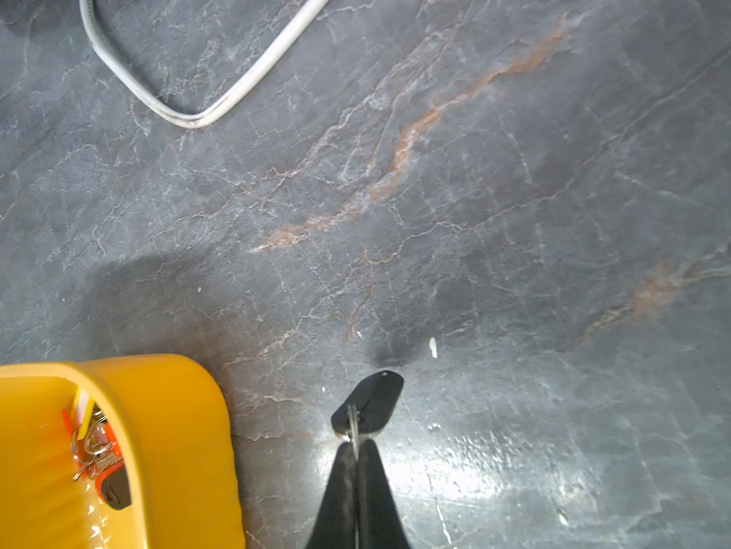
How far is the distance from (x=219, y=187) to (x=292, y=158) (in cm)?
5.2

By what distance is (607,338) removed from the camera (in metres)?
0.126

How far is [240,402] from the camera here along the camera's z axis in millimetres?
181

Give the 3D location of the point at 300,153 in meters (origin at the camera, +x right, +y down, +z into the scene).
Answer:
(-0.036, -0.061, 0.165)

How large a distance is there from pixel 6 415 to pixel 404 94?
30.5cm

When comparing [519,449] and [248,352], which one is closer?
[519,449]

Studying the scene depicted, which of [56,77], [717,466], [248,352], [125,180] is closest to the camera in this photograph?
[717,466]

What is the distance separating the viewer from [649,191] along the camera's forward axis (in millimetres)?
120

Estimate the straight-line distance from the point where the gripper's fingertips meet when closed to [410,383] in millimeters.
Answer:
60

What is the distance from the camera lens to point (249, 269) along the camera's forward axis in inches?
6.99

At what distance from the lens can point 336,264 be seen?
161 mm

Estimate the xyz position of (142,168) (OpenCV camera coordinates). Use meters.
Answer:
(-0.151, -0.067, 0.202)

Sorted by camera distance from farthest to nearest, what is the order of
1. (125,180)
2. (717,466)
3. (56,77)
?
(56,77), (125,180), (717,466)

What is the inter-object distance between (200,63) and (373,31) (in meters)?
0.111

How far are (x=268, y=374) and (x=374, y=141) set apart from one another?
131mm

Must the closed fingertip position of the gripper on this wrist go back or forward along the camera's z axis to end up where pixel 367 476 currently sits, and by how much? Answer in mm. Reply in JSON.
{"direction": "back", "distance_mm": 19}

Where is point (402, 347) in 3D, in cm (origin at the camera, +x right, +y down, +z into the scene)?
(1.8, 3.3, 15.1)

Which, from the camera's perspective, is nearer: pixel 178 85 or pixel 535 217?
pixel 535 217

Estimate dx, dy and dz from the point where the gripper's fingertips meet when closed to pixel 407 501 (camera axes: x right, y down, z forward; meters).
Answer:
(0.023, 0.053, 0.056)

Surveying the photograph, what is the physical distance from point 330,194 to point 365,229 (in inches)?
1.03

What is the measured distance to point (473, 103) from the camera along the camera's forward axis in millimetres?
139

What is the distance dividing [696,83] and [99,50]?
1.028 ft

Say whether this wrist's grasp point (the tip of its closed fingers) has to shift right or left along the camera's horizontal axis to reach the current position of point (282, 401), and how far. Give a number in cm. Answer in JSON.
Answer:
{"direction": "left", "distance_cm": 4.5}

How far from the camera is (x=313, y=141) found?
0.535ft

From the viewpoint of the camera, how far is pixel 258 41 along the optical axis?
172 mm

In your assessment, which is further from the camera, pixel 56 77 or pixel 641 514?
pixel 56 77

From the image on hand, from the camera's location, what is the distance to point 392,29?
14.9cm
